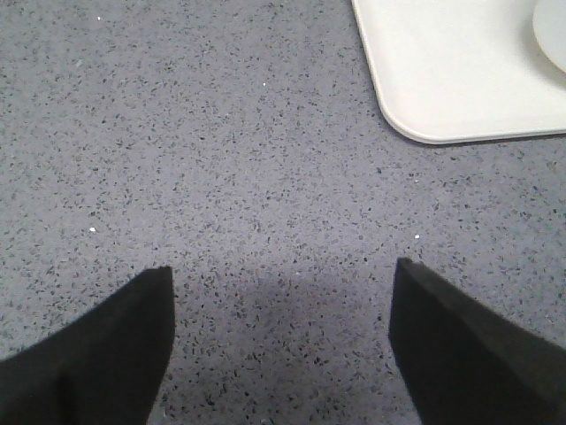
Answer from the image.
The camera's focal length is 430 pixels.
Q1. Need depth of point (151, 259) from the camera. (in centimetres) Round it. Leave out the unit.
A1. 24

Q2. how far away is point (184, 75) from the camera in this shot
(in centimetres) Round it. Leave out the unit.
A2. 30

Q3. Range to point (360, 226), in centimetres? Round it. Leave out the unit.
A3. 26

Q4. Is point (12, 318) or is point (188, 160) the farther one from the camera?
A4. point (188, 160)

Q5. Please determine how far apart point (188, 160) and point (184, 75) are. (in centimetres) Round it. Leave out the unit.
A5. 7

Q6. How far is point (151, 259) to point (360, 226), in centimetres? Round it. Leave out the unit.
A6. 12

Q7. What's the distance from my viewpoint to point (68, 250), in centimetres? Round it. Leave out the unit.
A7. 24

